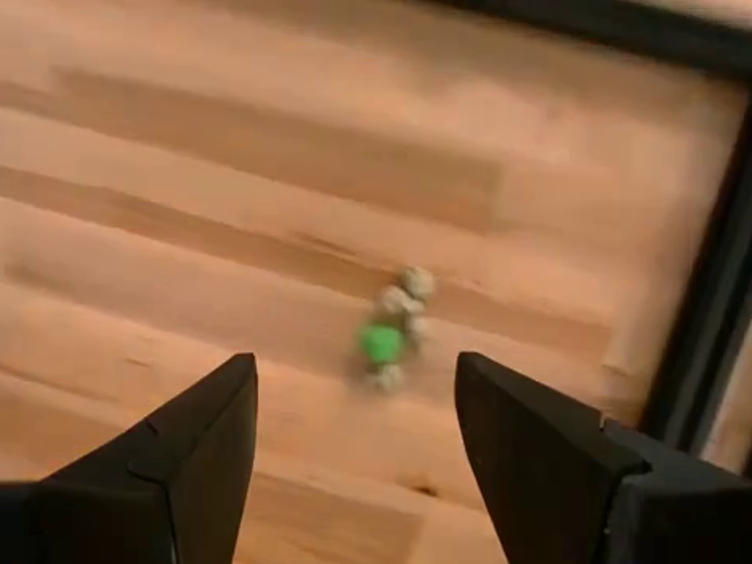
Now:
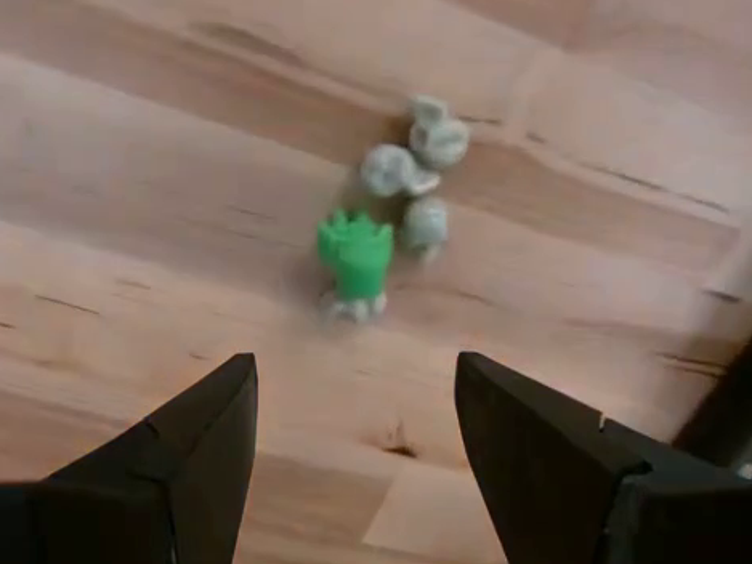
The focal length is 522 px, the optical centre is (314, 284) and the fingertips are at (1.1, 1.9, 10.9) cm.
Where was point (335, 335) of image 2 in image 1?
[374, 403]
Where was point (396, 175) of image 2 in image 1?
[399, 302]
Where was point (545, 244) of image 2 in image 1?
[495, 340]
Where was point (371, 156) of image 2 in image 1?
[384, 293]
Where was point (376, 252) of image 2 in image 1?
[388, 337]
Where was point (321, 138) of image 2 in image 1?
[355, 286]
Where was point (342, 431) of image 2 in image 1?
[380, 473]
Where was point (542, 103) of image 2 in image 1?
[475, 264]
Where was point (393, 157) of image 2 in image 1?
[396, 293]
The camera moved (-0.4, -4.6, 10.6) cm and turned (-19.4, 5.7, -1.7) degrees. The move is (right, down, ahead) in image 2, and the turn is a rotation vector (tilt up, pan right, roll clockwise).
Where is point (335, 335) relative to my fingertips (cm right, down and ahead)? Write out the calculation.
Match in image 1: (374, 403)
Lens distortion: small
Corrected for the turn = (374, 403) rotated by (19.4, -5.7, 1.7) degrees = (320, 225)
Parallax in y = 225 - 335 = -110 px
Pixels from centre = 225 - 284 = -59 px
Depth = (focal length × move down - pixels from centre × move ahead) / parallax = (522 × (-4.6) - (-59) × 10.6) / (-110) = (-2401.2 - (-625.4)) / (-110) = -1775.8 / (-110) = 16.1 cm
Right of the camera = (x - centre x) × depth / focal length = (335 - 314) × 16.1 / 522 = 0.6 cm
Down from the camera = (y - centre y) × depth / focal length = (335 - 284) × 16.1 / 522 = 1.6 cm
From the fingertips = (right, down, depth) - fingertips = (0.6, 1.6, 16.1) - (1.1, 1.9, 10.9) = (-0.5, -0.3, 5.2) cm
Between the fingers? no
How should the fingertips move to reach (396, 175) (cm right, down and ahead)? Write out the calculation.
Match in image 1: (399, 302)
Lens distortion: small
Corrected for the turn = (399, 302) rotated by (19.4, -5.7, 1.7) degrees = (351, 123)
Parallax in y = 123 - 175 = -52 px
Pixels from centre = 123 - 284 = -161 px
Depth = (focal length × move down - pixels from centre × move ahead) / parallax = (522 × (-4.6) - (-161) × 10.6) / (-52) = (-2401.2 - (-1706.6)) / (-52) = -694.6 / (-52) = 13.4 cm
Right of the camera = (x - centre x) × depth / focal length = (396 - 314) × 13.4 / 522 = 2.1 cm
Down from the camera = (y - centre y) × depth / focal length = (175 - 284) × 13.4 / 522 = -2.8 cm
From the fingertips = (right, down, depth) - fingertips = (2.1, -2.8, 13.4) - (1.1, 1.9, 10.9) = (1.0, -4.7, 2.5) cm
Between the fingers? no
